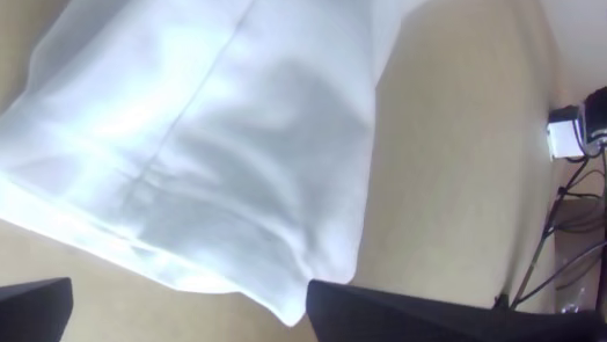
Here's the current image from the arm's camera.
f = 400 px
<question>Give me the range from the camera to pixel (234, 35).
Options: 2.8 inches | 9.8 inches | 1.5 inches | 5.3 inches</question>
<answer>5.3 inches</answer>
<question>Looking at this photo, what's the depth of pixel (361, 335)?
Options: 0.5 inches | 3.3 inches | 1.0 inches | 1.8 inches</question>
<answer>3.3 inches</answer>
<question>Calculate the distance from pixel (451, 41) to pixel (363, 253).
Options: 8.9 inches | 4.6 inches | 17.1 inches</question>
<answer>8.9 inches</answer>
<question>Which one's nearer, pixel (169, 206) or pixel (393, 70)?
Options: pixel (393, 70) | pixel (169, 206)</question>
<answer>pixel (169, 206)</answer>
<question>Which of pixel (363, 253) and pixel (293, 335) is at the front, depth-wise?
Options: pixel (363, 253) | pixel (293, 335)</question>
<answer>pixel (293, 335)</answer>
